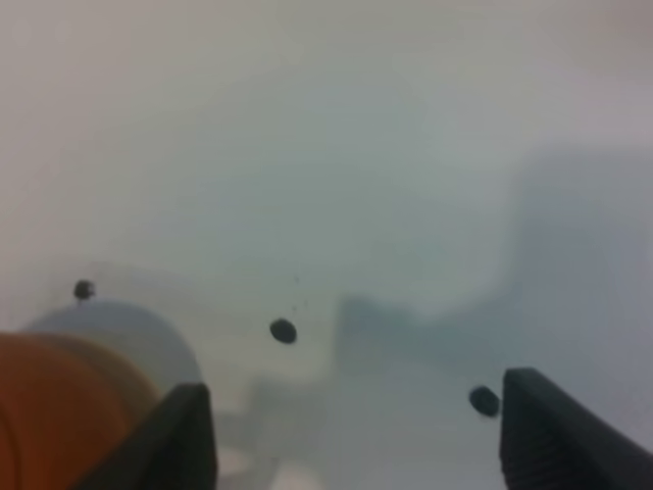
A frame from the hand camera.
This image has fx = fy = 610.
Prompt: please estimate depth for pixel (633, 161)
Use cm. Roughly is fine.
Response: About 24 cm.

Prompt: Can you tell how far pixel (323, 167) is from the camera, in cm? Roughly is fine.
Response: The camera is 25 cm from pixel (323, 167).

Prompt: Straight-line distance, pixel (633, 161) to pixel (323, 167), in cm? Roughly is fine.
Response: Estimated: 12 cm.

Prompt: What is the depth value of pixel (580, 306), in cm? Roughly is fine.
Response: I'd estimate 22 cm.

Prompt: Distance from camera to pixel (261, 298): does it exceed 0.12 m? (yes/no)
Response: yes

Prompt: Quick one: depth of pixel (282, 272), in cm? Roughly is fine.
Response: Estimated at 23 cm.

